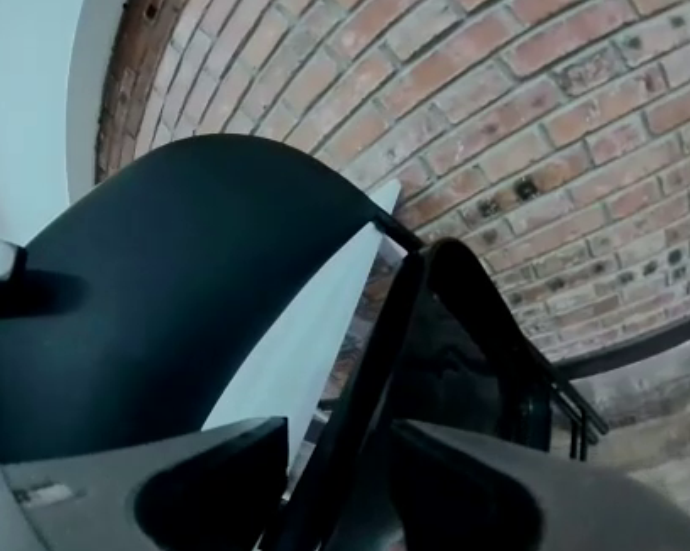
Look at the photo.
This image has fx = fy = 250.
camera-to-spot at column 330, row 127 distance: 414 mm
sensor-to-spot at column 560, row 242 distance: 400 mm
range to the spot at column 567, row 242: 395 mm
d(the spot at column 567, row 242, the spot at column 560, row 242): 14 mm
